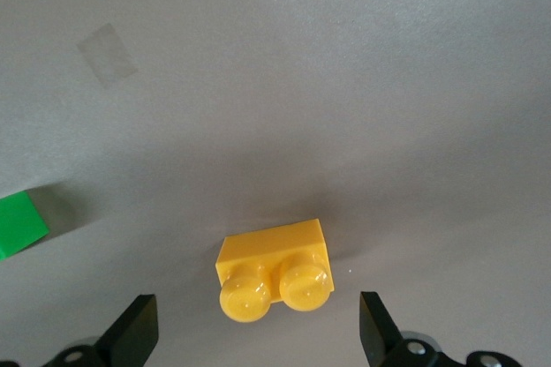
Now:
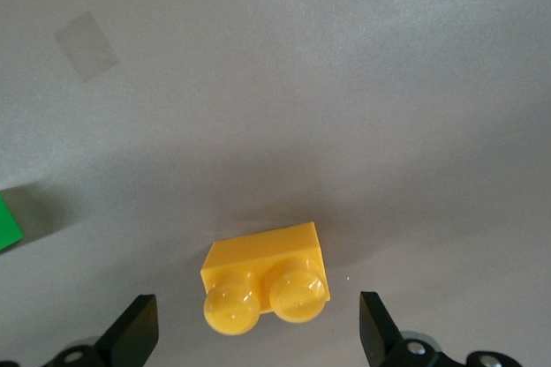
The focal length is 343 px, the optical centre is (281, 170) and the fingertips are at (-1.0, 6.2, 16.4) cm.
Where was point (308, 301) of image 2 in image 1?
[315, 291]
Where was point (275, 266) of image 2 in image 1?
[284, 260]
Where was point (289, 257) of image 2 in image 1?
[296, 251]
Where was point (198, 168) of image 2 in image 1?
[211, 169]
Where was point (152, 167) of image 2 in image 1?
[168, 167]
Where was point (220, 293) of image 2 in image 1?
[234, 284]
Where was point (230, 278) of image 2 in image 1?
[243, 270]
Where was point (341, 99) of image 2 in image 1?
[345, 104]
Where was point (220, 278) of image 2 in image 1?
[233, 271]
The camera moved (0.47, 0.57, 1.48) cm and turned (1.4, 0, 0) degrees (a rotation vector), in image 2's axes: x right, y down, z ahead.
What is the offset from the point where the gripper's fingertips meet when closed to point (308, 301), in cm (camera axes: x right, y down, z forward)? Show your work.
Same point in image 1: (315, 291)
Lens distortion: small
With the camera's turn undone = (315, 291) rotated by (-1.4, 0, 0) degrees = (315, 301)
Parallax in x = 315 - 308 = 7 px, too small to triangulate
Estimated depth: about 16.0 cm
Right of the camera = (x - centre x) * depth / focal length = (308 - 281) * 16.0 / 343 = 1.3 cm
Down from the camera = (y - centre y) * depth / focal length = (301 - 170) * 16.0 / 343 = 6.1 cm
Offset = (right, down, depth) - fingertips = (1.3, 6.1, 16.0) - (-1.0, 6.2, 16.4) = (2.3, -0.1, -0.4) cm
Between the fingers? maybe
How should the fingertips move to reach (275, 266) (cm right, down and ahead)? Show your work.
Same point in image 1: (284, 260)
Lens distortion: small
With the camera's turn undone = (284, 260) rotated by (-1.4, 0, 0) degrees = (284, 269)
Parallax in x = 284 - 275 = 9 px, too small to triangulate
Estimated depth: about 17.3 cm
Right of the camera = (x - centre x) * depth / focal length = (275 - 281) * 17.3 / 343 = -0.3 cm
Down from the camera = (y - centre y) * depth / focal length = (266 - 170) * 17.3 / 343 = 4.8 cm
Offset = (right, down, depth) - fingertips = (-0.3, 4.8, 17.3) - (-1.0, 6.2, 16.4) = (0.7, -1.4, 0.9) cm
Between the fingers? maybe
